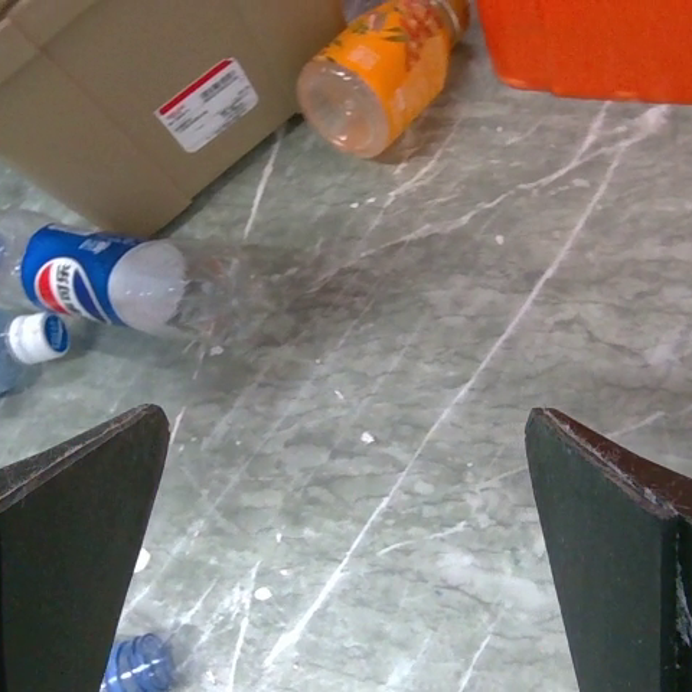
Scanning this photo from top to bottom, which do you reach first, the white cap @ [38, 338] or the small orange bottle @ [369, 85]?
the small orange bottle
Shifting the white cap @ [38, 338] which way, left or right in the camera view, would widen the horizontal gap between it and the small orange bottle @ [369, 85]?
left
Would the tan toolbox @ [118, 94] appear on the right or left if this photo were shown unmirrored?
left
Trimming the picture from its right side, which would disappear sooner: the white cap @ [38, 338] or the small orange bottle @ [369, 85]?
the small orange bottle
